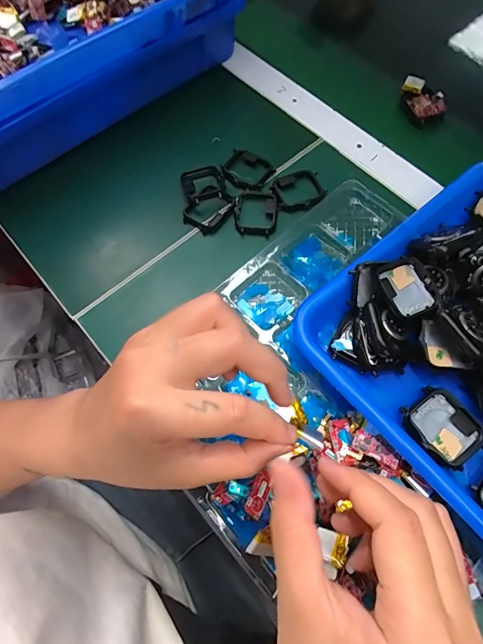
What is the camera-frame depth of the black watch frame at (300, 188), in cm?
34.8
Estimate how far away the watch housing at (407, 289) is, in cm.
26.8
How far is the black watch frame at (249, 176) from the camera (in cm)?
36.0
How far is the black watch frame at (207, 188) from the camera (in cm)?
35.6
